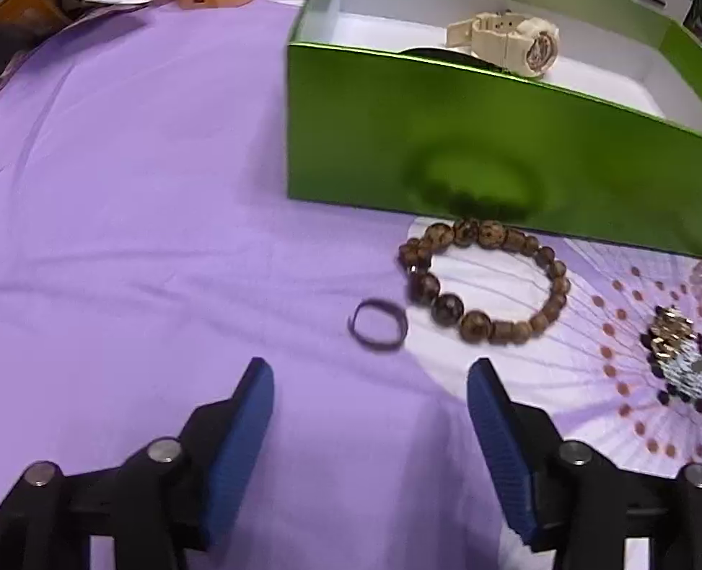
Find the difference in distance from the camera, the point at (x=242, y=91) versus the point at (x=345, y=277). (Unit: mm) 58 mm
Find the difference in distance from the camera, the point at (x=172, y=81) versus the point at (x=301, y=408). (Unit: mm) 88 mm
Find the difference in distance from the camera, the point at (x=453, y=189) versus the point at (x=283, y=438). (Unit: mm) 39 mm
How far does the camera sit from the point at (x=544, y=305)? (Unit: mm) 163 mm
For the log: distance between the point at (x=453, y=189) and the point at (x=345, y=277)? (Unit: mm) 56 mm
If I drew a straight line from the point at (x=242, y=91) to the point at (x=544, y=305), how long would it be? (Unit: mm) 189 mm
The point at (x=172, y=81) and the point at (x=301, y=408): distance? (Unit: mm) 202 mm
